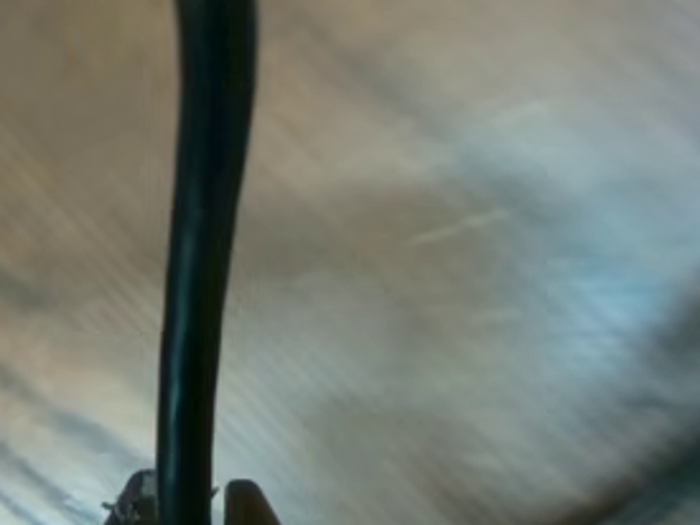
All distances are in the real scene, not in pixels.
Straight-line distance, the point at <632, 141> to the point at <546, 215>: 22 millimetres.
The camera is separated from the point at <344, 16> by 185 millimetres.
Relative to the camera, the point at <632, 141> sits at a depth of 176 millimetres.
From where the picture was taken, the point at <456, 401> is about 178 millimetres away.
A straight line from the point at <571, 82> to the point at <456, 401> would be 70 millimetres long.
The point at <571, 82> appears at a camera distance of 178 millimetres.
